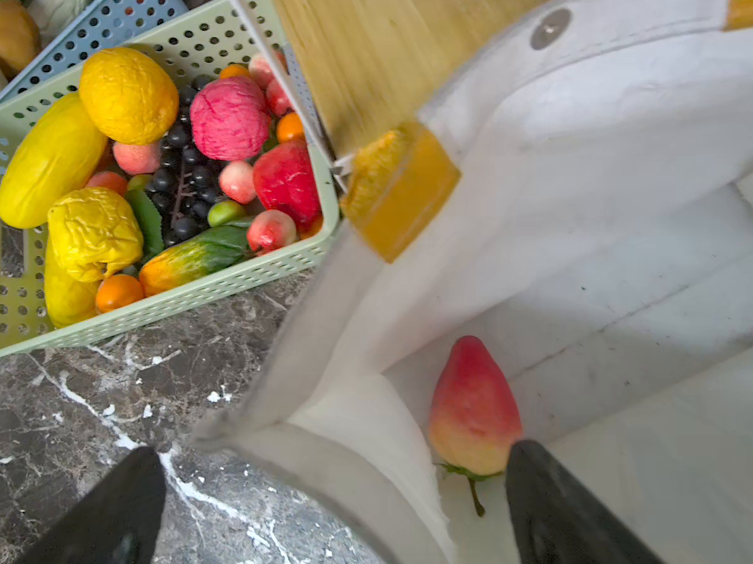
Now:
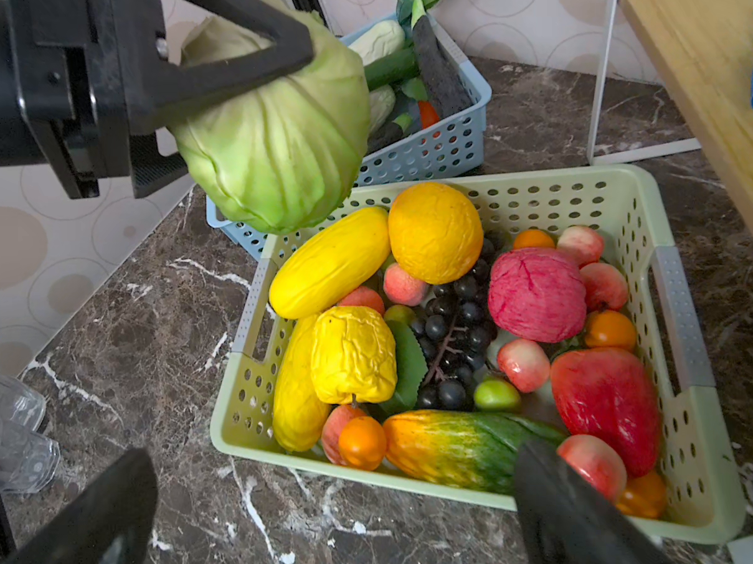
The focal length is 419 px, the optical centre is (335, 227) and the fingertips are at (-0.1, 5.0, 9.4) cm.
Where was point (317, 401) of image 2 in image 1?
[81, 284]
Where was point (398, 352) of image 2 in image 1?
[137, 214]
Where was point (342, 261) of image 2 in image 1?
[52, 154]
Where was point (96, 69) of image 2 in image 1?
out of view
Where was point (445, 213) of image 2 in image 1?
[115, 73]
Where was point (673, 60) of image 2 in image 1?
out of view
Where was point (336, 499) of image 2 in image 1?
[134, 350]
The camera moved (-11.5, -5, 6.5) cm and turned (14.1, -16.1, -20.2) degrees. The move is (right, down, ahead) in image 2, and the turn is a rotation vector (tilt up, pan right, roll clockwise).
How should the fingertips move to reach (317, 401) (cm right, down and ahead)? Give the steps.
Same point in image 1: (81, 284)
Lens distortion: small
Without the rotation = (81, 284) rotated by (-14.1, 16.1, 20.2) degrees = (193, 313)
Shift in x = 193 − 317 = -124 px
Pixels from centre = 193 − 335 = -142 px
Depth = (focal length × move right − pixels from centre × move ahead) / shift = (419 × (-11.5) − (-142) × 6.5) / (-124) = (-4818.5 − (-923)) / (-124) = -3895.5 / (-124) = 31.4 cm
Right of the camera ≈ -1.4 cm
Down from the camera ≈ 12.3 cm
From the fingertips = (right, down, depth) − fingertips = (-1.4, 12.3, 31.4) − (-0.1, 5.0, 9.4) = (-1.3, 7.3, 22.0) cm
Between the fingers? no
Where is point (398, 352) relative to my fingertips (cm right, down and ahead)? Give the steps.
Same point in image 1: (137, 214)
Lens distortion: small
Without the rotation = (137, 214) rotated by (-14.1, 16.1, 20.2) degrees = (262, 270)
Shift in x = 262 − 398 = -136 px
Pixels from centre = 262 − 335 = -73 px
Depth = (focal length × move right − pixels from centre × move ahead) / shift = (419 × (-11.5) − (-73) × 6.5) / (-136) = (-4818.5 − (-474.5)) / (-136) = -4344 / (-136) = 31.9 cm
Right of the camera ≈ 4.8 cm
Down from the camera ≈ 9.0 cm
From the fingertips = (right, down, depth) − fingertips = (4.8, 9.0, 31.9) − (-0.1, 5.0, 9.4) = (4.9, 4.0, 22.5) cm
Between the fingers? no
